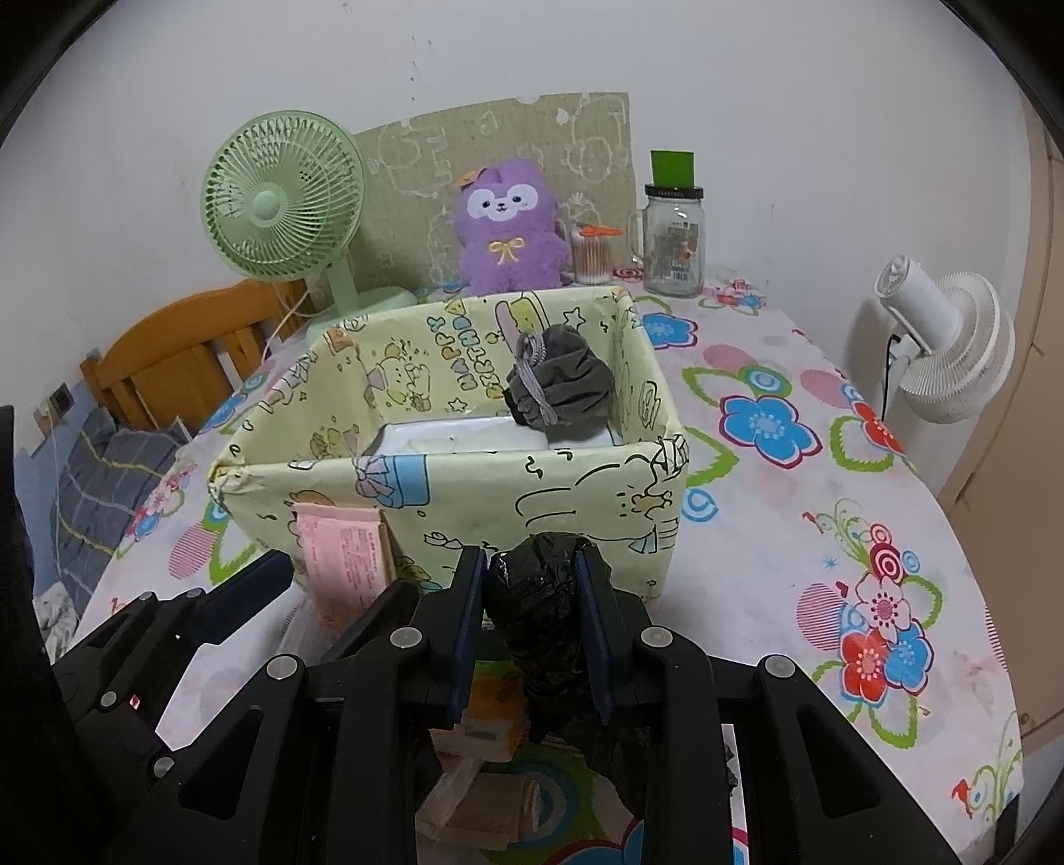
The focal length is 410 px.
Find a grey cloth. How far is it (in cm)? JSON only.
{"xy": [559, 382], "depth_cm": 22.6}
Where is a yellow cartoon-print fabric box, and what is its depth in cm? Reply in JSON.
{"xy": [433, 361], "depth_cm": 26.2}
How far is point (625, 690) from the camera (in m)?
0.067
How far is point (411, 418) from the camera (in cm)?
29.2
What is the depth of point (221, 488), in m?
0.137
